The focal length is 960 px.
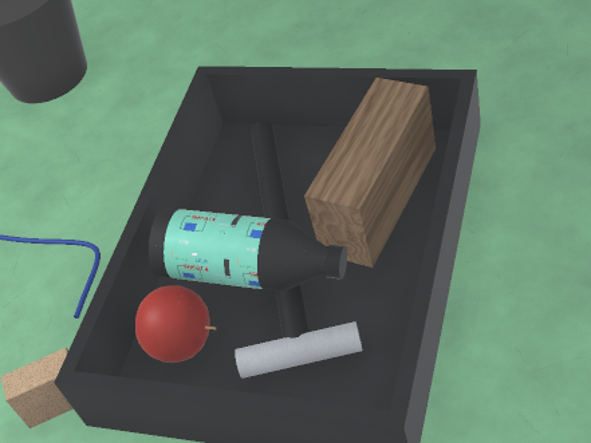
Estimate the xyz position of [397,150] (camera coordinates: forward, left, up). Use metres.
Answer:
(0.898, -0.095, 0.066)

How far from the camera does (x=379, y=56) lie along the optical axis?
1112mm

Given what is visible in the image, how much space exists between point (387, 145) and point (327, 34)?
1.023ft

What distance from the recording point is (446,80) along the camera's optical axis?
3.138 ft

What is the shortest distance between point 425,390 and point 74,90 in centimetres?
62.4

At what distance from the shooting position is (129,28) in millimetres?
1247

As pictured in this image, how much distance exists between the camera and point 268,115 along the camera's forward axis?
3.477ft

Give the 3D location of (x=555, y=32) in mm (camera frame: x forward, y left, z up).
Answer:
(1079, -291, 211)

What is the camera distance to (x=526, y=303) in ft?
2.799

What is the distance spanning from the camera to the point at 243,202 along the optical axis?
1.000m

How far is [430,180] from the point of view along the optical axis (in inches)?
38.11

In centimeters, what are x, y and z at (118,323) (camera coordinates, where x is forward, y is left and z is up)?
(88.1, 16.2, -9.4)

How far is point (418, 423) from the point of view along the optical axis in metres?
0.772

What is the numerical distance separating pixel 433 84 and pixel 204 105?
0.809 feet

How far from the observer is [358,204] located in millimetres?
851

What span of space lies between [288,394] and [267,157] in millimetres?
273
